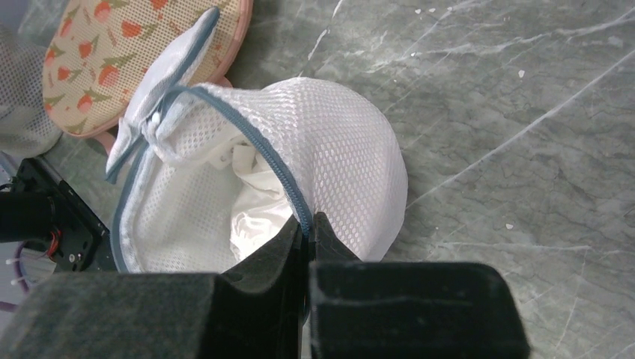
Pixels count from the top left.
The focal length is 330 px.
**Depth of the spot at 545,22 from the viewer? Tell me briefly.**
Measured from the camera, the spot at 545,22 is 22cm away.

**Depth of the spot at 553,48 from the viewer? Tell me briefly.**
Measured from the camera, the spot at 553,48 is 22cm away.

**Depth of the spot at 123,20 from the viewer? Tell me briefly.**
Measured from the camera, the spot at 123,20 is 32cm away.

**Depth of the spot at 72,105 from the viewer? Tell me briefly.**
Measured from the camera, the spot at 72,105 is 36cm away.

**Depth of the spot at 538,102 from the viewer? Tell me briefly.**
Measured from the camera, the spot at 538,102 is 22cm away.

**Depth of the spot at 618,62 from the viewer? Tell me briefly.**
Measured from the camera, the spot at 618,62 is 21cm away.

